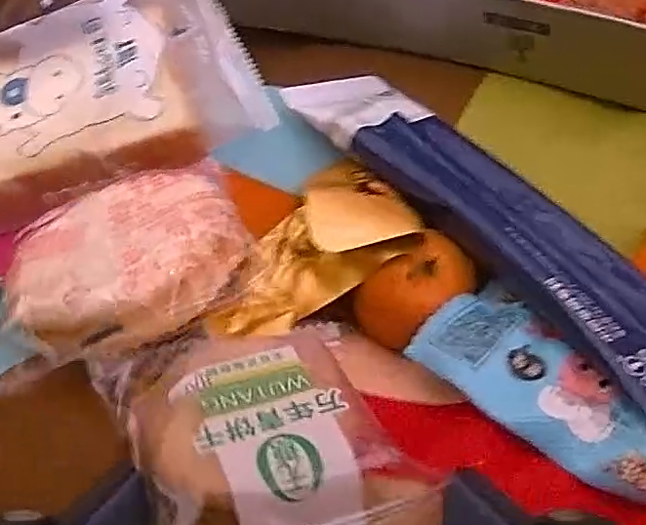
How far does the spot at x=100, y=433 lie from the point of view of this shot? Answer in a sentence. -> Looking through the camera, the spot at x=100, y=433 is about 6.4 inches away.
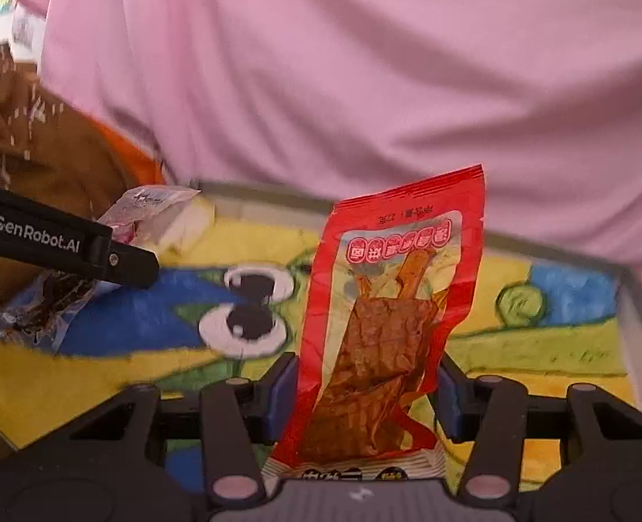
How far does the spot at x=242, y=115 lie from the point of view of this shot? Answer in a sentence. -> Looking through the camera, the spot at x=242, y=115 is about 13.6 inches away.
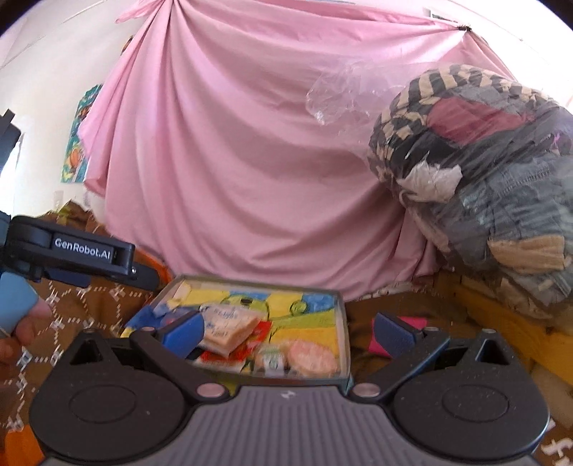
How far does the spot at x=389, y=89 lie from the point of view of this shot? Answer in a sentence. -> Looking through the camera, the spot at x=389, y=89 is about 15.0 inches away.
